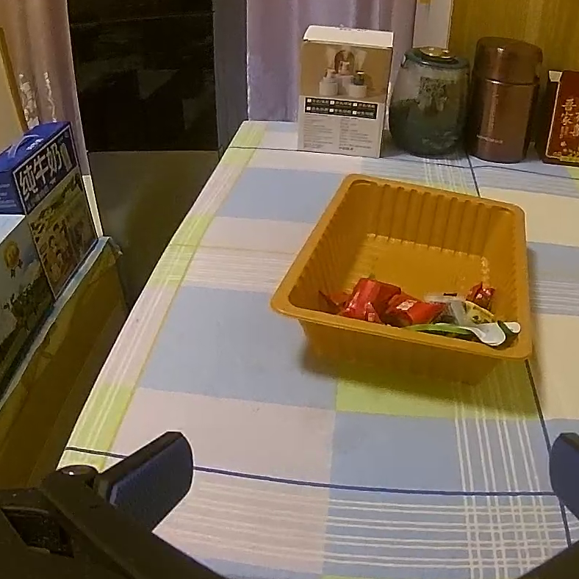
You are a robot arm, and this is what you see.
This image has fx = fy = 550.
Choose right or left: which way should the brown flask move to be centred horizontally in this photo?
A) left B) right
A)
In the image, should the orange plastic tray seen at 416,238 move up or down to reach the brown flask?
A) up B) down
A)
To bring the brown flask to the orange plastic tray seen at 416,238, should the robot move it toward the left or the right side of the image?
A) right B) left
B)
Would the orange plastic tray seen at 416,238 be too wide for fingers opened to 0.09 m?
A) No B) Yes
B)
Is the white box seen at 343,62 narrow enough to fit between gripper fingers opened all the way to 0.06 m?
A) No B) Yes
A)
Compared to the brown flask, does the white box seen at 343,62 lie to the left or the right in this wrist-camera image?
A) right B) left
B)
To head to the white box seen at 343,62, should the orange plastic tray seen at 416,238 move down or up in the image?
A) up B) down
A)
